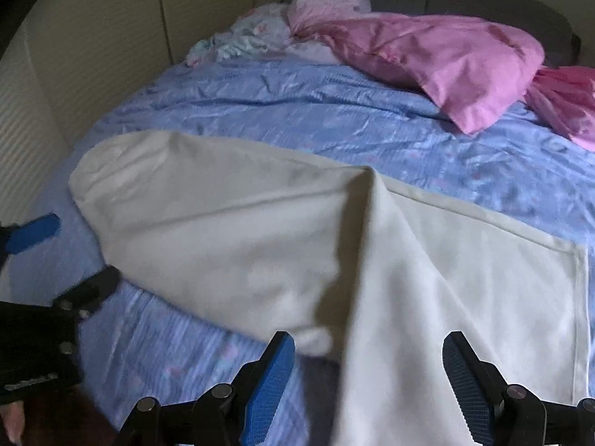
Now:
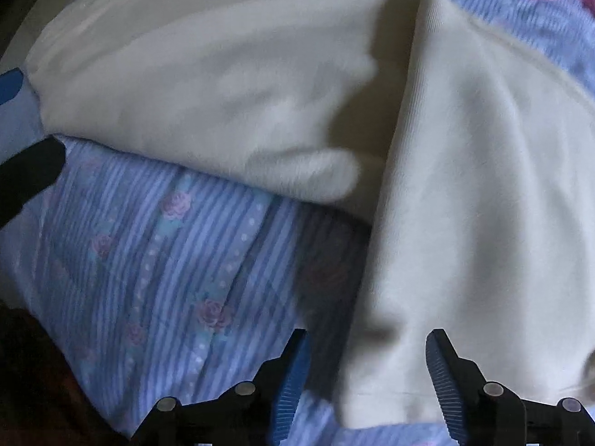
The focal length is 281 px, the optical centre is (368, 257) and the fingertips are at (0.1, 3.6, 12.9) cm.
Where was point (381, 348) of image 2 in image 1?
[351, 433]
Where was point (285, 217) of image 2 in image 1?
[294, 363]
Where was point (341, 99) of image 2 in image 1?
[321, 292]
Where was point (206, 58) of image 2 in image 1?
[233, 254]
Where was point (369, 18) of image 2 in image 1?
[335, 222]
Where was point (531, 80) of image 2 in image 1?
[462, 230]
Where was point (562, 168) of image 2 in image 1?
[483, 304]
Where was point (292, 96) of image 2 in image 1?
[293, 289]
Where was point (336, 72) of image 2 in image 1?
[317, 271]
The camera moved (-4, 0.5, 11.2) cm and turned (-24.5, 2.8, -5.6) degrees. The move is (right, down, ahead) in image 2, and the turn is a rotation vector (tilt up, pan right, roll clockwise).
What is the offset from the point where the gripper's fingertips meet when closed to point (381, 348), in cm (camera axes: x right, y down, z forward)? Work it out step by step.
Match in image 1: (351, 433)
Lens distortion: too large to triangulate
Depth ~ 12.2 cm
Right of the camera ~ 0.6 cm
Down from the camera ~ 4.1 cm
Offset = (right, down, depth) - fingertips = (0.6, 4.1, 12.2) - (0.1, 3.6, 12.9) = (0.5, 0.5, -0.7) cm
Between the fingers? yes
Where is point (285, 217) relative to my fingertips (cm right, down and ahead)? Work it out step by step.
Match in image 1: (294, 363)
Lens distortion: too large to triangulate
Depth ~ 14.7 cm
Right of the camera ~ -4.5 cm
Down from the camera ~ -2.2 cm
Offset = (right, down, depth) - fingertips = (-4.5, -2.2, 14.7) - (0.1, 3.6, 12.9) = (-4.6, -5.8, 1.8) cm
Between the fingers? no
